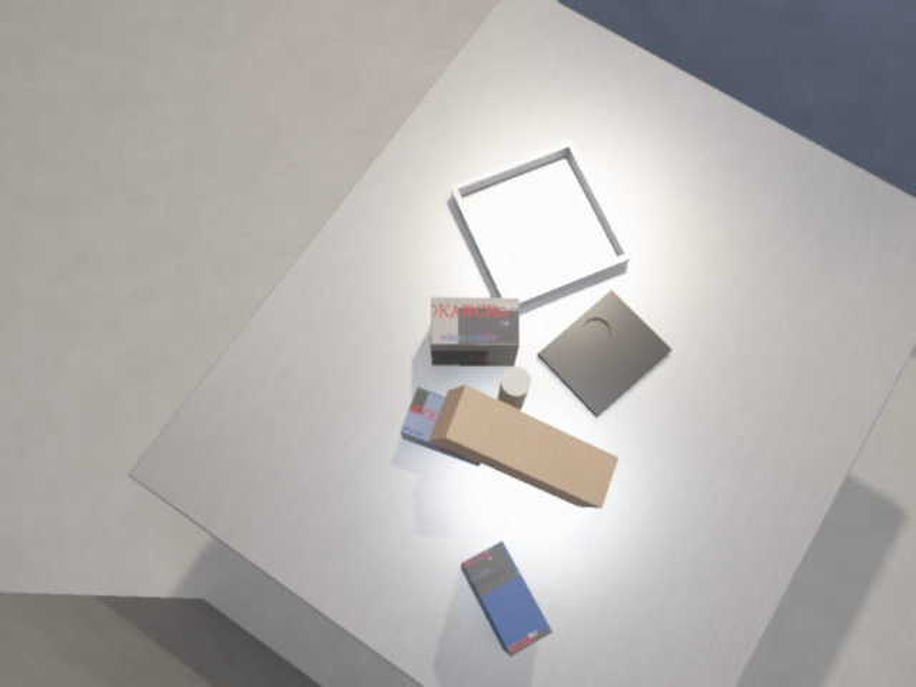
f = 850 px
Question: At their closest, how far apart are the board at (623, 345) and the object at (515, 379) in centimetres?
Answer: 3.9

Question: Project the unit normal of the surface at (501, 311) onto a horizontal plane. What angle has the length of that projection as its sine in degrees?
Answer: 0

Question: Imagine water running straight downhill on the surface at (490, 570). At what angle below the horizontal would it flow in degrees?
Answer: 0

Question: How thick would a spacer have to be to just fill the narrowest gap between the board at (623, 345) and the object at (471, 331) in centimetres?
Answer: 2.2

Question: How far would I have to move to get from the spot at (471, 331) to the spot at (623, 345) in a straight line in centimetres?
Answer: 17.1

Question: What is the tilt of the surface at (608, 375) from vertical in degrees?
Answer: 90

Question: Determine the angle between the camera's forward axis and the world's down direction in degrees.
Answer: 17

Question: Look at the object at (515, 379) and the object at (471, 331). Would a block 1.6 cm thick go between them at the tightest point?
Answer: Yep

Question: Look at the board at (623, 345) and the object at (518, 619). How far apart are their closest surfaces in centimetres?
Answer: 16.4

